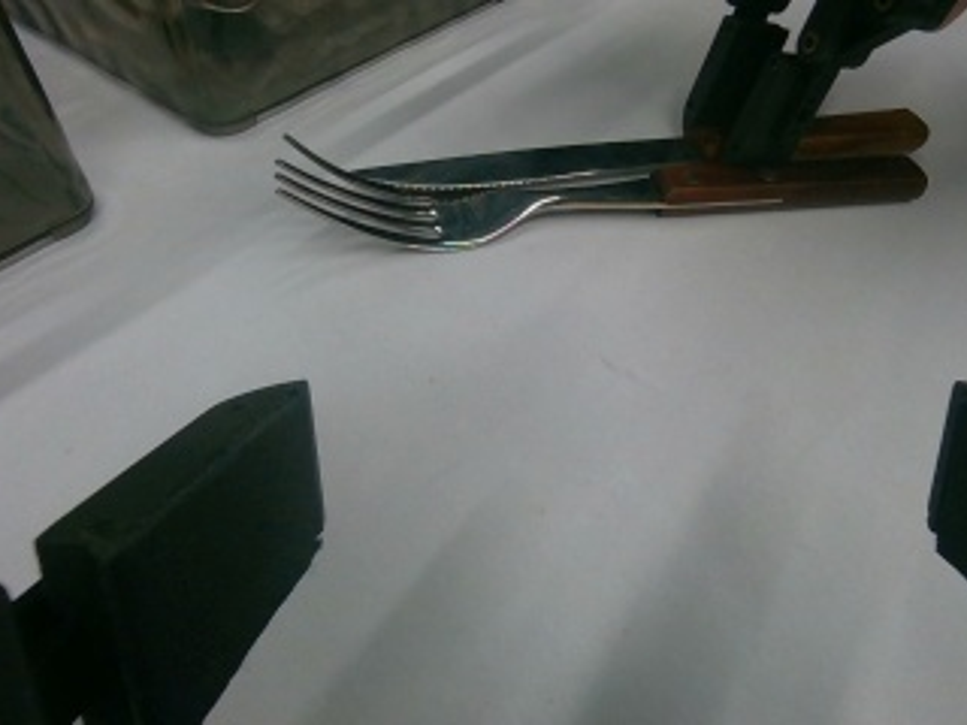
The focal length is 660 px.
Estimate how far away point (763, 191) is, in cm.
20.3
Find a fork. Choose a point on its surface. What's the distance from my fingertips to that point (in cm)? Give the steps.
Where the fingertips would meet: at (621, 406), depth ≈ 11.4 cm
Fork: at (442, 219), depth ≈ 18.0 cm
Ahead = object depth - fingertip depth = 18.0 - 11.4 = 6.6 cm
Right of the fingertips ≈ -4.3 cm
Down from the fingertips ≈ -4.7 cm
Straight-line distance = √(ahead² + right² + down²) = √(6.6² + (-4.3)² + (-4.7)²) = 9.2 cm
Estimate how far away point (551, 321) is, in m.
0.167
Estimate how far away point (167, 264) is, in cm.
15.8
